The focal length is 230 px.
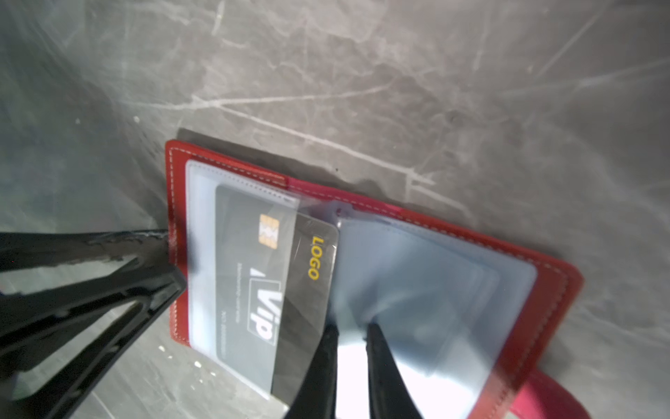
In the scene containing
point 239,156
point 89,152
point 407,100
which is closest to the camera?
point 407,100

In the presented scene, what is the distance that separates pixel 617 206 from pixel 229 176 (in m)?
0.129

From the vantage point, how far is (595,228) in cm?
7.2

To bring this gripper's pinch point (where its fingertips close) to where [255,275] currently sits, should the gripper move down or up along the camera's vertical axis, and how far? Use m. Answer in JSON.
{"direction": "up", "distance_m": 0.023}

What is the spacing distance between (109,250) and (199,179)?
47 millimetres

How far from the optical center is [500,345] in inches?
3.23

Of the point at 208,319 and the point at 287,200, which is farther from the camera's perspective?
the point at 208,319

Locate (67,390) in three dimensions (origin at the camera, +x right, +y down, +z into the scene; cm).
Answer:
(-9.3, 5.8, 7.9)

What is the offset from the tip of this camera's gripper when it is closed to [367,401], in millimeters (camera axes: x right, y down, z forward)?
(9, 30, 8)

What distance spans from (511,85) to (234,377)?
18.3 cm

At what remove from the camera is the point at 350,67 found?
7.7 centimetres

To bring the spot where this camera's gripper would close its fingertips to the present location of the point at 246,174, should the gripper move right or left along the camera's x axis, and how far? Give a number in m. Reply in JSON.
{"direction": "left", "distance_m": 0.040}

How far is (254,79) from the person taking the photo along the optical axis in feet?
0.286

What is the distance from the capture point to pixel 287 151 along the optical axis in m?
0.091

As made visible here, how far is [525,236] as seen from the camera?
0.254 feet

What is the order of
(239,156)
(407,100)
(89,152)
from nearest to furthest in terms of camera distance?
(407,100) → (239,156) → (89,152)

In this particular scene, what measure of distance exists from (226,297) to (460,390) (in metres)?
0.104

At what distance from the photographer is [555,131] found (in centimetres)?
6.8

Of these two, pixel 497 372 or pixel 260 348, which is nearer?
pixel 497 372

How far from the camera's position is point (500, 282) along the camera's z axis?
0.078 metres

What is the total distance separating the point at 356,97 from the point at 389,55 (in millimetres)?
15

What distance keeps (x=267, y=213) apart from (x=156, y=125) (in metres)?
0.067

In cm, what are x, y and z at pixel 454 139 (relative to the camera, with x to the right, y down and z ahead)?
(3.5, -1.9, 7.5)

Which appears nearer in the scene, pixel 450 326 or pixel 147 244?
pixel 450 326

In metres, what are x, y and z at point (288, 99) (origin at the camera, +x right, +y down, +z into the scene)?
(-0.021, -0.036, 0.086)

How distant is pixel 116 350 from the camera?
0.089 metres

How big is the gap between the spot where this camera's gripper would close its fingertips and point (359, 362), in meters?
0.012
